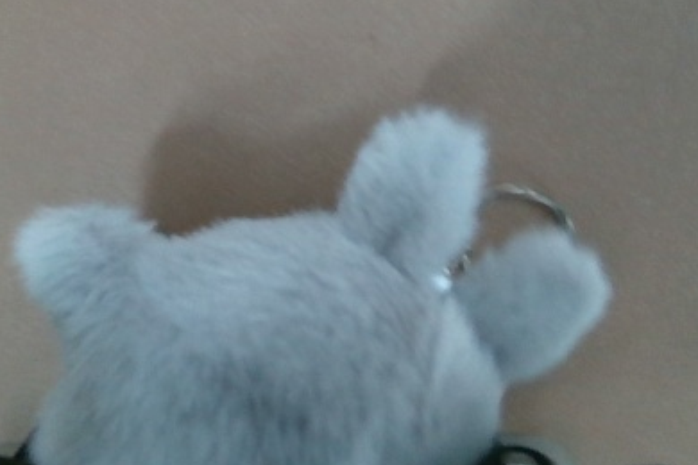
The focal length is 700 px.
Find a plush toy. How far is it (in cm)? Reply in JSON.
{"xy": [281, 367], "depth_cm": 11.6}
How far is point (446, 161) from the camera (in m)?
0.133
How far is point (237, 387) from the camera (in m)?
0.115
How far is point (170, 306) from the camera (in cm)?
12.2
